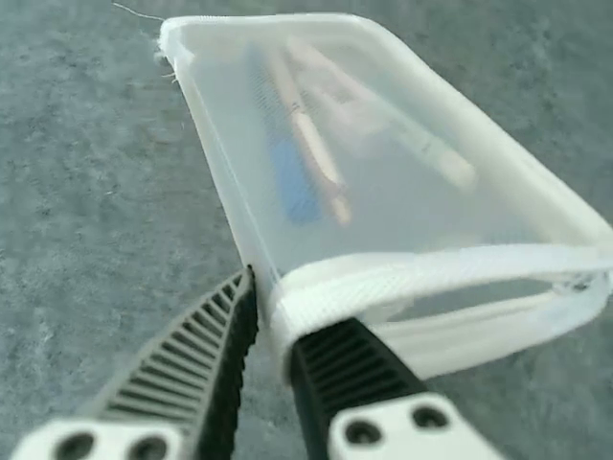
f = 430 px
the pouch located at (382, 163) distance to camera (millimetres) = 200
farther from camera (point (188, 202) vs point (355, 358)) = point (188, 202)
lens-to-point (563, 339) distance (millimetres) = 255
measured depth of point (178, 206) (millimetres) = 237
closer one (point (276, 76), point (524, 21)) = point (276, 76)
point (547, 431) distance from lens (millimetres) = 254
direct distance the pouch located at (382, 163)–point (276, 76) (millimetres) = 65
